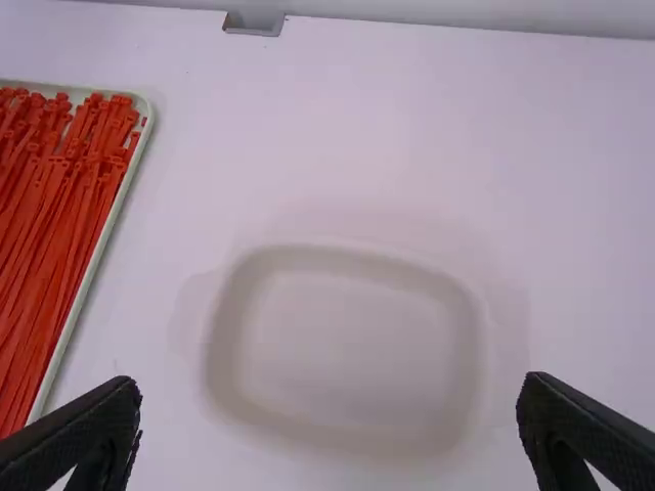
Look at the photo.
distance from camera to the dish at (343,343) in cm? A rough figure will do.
30 cm
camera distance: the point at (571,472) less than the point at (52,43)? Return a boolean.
True
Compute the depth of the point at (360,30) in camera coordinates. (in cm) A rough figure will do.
41 cm
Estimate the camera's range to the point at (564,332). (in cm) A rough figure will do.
29 cm
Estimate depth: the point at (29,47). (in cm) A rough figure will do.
44 cm
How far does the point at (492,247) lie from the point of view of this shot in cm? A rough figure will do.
32 cm
